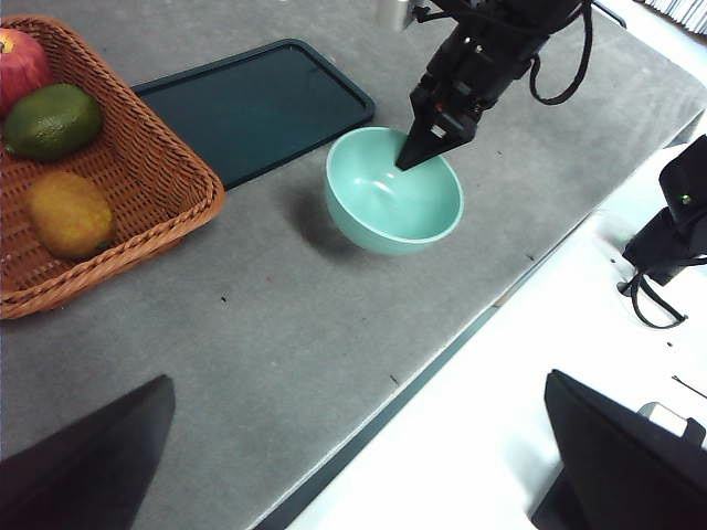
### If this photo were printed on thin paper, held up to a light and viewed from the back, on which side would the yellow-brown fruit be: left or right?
right

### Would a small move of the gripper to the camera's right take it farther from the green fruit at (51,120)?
yes

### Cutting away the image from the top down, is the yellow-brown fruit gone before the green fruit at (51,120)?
no

